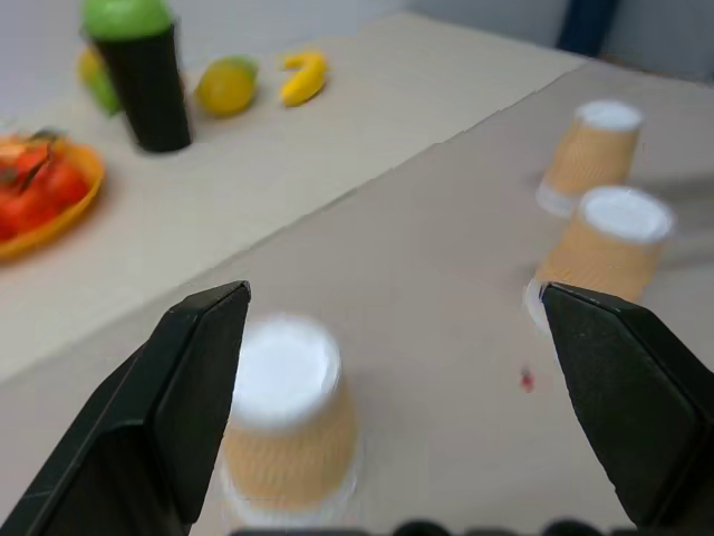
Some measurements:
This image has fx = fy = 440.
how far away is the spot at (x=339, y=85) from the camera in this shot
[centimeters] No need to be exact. about 61cm
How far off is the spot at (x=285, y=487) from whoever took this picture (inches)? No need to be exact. about 8in
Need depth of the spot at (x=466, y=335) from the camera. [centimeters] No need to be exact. about 29cm
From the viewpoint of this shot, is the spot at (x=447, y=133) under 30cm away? nope
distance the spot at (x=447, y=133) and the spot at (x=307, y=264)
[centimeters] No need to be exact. about 26cm
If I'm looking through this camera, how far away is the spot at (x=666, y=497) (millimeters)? about 65mm
